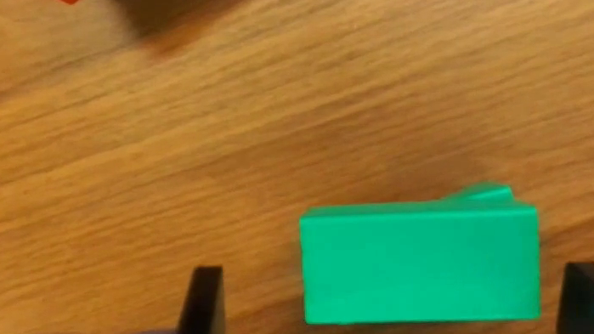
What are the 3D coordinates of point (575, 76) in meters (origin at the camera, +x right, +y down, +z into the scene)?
(0.093, -0.030, 0.213)

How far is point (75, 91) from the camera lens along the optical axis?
0.767 ft

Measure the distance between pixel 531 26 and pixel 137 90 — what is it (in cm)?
13.9

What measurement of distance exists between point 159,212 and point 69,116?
4.9cm

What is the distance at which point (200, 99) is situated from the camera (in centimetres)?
22.8

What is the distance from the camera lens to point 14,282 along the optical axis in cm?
24.0

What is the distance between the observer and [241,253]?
9.02 inches

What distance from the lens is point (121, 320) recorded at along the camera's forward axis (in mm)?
235

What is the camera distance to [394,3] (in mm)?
219

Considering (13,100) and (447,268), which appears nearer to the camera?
(447,268)

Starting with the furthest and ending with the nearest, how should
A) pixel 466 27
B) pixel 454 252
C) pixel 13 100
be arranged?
pixel 13 100 > pixel 466 27 > pixel 454 252

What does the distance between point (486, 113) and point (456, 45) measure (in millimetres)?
25

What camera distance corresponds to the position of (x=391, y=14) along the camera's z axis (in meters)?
0.219

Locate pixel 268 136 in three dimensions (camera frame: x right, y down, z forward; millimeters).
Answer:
(-10, -11, 226)

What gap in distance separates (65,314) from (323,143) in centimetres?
12.0

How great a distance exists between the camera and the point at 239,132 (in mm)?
227

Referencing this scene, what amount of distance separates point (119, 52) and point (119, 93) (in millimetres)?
15

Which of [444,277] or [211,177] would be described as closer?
[444,277]

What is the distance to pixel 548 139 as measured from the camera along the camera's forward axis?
21.5cm

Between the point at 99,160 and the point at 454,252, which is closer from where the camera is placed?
the point at 454,252

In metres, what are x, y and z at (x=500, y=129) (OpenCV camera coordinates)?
(0.070, -0.013, 0.216)

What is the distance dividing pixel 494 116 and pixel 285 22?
79 millimetres

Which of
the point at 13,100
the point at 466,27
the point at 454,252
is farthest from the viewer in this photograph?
the point at 13,100
